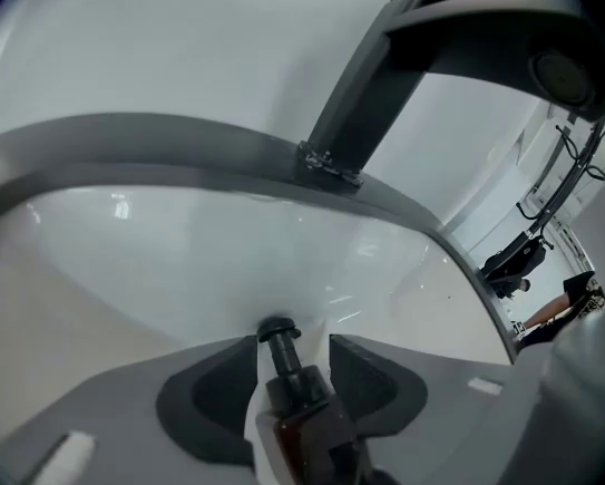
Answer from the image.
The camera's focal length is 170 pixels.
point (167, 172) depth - 6.2 centimetres.
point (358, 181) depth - 13.4 centimetres.
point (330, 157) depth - 11.4 centimetres.
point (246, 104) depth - 12.6 centimetres.
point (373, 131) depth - 10.2 centimetres.
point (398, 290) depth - 21.5 centimetres.
